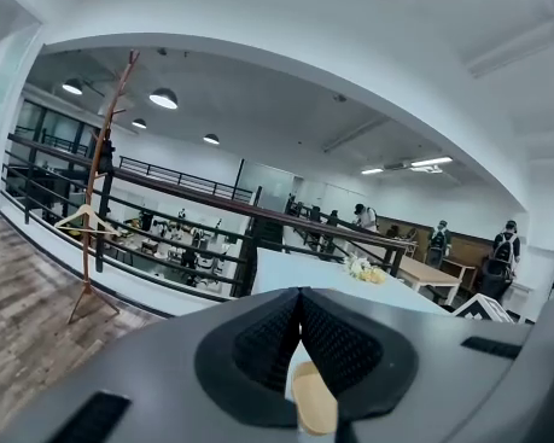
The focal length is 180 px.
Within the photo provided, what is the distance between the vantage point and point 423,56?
1.10 meters

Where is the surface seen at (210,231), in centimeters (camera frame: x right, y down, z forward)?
(-47.7, 7.4, 129.9)

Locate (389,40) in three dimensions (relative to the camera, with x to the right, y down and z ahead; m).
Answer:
(1.064, -1.747, 1.065)

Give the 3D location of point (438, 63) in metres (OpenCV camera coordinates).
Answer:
(1.791, -1.738, 1.121)

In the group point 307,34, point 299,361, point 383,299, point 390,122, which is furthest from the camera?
point 390,122

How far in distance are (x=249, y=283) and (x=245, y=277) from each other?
0.06 metres

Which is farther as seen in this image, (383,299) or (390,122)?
(390,122)

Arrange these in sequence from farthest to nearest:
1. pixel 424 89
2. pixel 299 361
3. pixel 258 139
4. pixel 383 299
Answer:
pixel 258 139 > pixel 424 89 > pixel 383 299 > pixel 299 361

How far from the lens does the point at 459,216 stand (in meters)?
3.25

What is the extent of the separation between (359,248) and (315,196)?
14.461 ft

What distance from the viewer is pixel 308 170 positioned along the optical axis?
606.5cm

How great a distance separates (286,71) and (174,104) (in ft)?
8.05

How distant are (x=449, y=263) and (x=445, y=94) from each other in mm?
3842

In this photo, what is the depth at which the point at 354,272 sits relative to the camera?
1.05 metres

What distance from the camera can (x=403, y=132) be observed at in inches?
135.41

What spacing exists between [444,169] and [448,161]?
1.517ft

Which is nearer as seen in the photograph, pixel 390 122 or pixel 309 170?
pixel 390 122

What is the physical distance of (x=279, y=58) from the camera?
42.23 inches

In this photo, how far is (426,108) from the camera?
46.77 inches

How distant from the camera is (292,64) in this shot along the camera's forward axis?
1.11 meters

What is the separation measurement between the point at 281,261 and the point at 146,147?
7494mm

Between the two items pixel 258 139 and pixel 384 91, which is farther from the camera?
pixel 258 139

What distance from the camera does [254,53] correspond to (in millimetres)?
1075
